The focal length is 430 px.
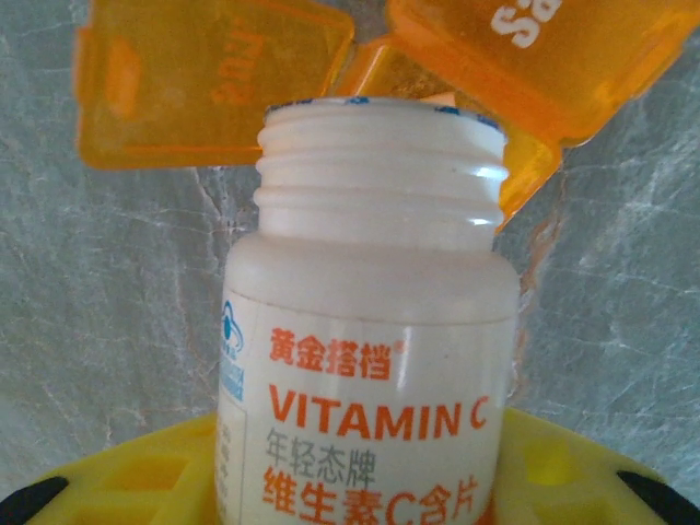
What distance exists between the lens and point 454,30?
0.064 metres

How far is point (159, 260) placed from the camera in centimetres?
14.2

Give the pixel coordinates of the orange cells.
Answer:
[219, 93]

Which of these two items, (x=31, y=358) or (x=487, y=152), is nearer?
(x=487, y=152)

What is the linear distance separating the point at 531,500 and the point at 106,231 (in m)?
0.140

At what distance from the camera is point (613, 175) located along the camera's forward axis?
0.091 metres

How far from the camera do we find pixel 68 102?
4.65 inches

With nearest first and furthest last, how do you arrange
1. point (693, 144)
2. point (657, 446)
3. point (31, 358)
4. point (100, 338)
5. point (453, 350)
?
point (453, 350) → point (693, 144) → point (657, 446) → point (100, 338) → point (31, 358)

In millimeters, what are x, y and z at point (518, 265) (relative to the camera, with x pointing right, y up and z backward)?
(44, 0, -108)

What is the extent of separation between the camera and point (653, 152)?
0.284ft

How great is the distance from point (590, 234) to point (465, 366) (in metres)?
0.062

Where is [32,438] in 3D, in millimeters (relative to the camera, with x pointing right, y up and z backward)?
(-185, -103, -253)

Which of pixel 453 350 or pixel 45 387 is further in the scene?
pixel 45 387

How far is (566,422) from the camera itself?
133mm

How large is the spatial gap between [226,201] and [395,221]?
7.7 centimetres

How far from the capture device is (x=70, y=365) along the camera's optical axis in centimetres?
19.5

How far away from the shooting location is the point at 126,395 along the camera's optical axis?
196mm

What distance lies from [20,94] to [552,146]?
0.456 ft
